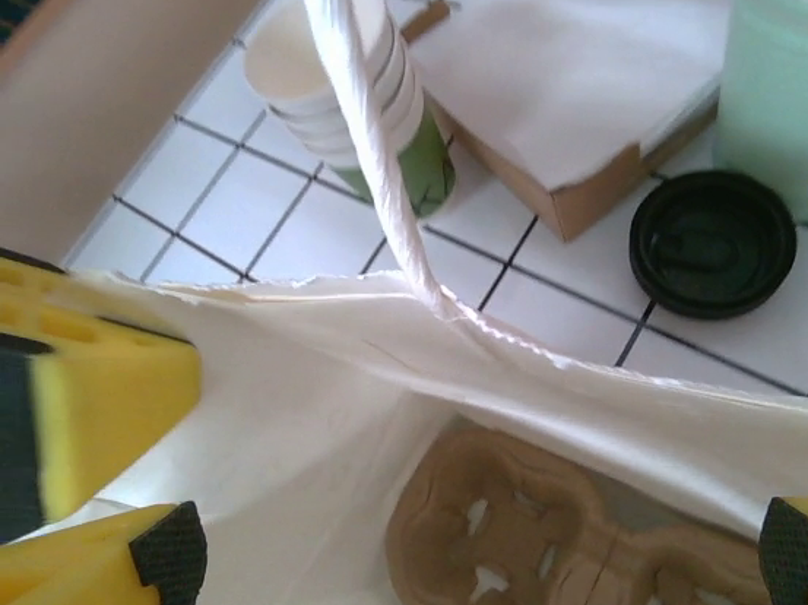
### Switching this landscape shot to portrait by rotating it 90 degrees to the right, is the lid below or above the brown cup carrier?
below

### Which side of the brown cup carrier do I nudge, right or left, so it ends up farther from the middle of the image?
left

### Which way should the lid slide to get closer to the centre of the photo, right or left?
left

